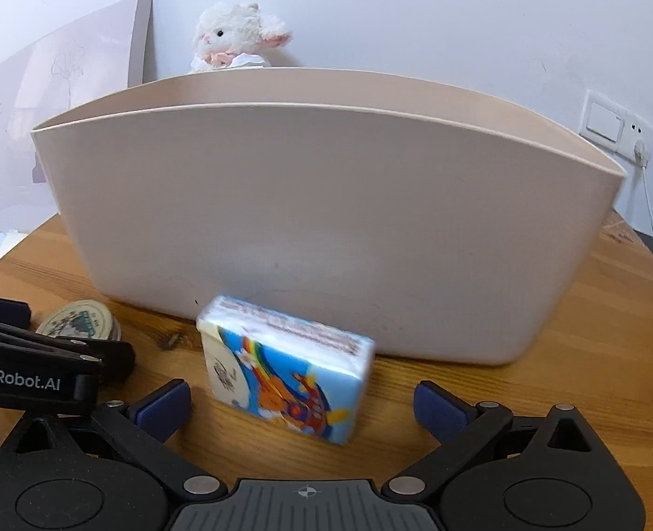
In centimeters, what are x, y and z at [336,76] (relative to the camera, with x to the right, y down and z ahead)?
(1.0, -15.8, 26.0)

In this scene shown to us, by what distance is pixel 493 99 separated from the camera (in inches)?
9.34

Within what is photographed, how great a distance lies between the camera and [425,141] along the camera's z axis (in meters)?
0.092

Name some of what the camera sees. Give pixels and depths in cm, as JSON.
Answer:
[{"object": "wooden table", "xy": [565, 340], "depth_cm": 18.6}, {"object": "plush lamb", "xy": [237, 37], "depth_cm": 41.2}, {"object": "beige plastic tub", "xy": [309, 219], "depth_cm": 11.7}, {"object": "colourful tissue pack", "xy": [286, 368], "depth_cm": 11.4}]

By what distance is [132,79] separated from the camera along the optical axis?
1.645 ft

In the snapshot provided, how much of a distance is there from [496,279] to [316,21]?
53.5 centimetres

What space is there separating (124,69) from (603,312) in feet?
2.475

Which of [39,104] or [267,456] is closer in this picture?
[267,456]

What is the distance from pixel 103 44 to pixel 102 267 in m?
0.614

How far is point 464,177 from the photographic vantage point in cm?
9.7

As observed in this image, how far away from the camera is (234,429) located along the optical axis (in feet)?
0.435

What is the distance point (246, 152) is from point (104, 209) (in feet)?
0.258

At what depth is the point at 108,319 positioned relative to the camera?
0.492ft

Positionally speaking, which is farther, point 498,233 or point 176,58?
point 176,58

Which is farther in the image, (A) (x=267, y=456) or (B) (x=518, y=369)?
(B) (x=518, y=369)

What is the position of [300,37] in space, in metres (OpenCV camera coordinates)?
(-0.036, -0.380, 0.485)

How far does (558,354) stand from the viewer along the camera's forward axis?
0.176m

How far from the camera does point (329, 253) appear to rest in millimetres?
125
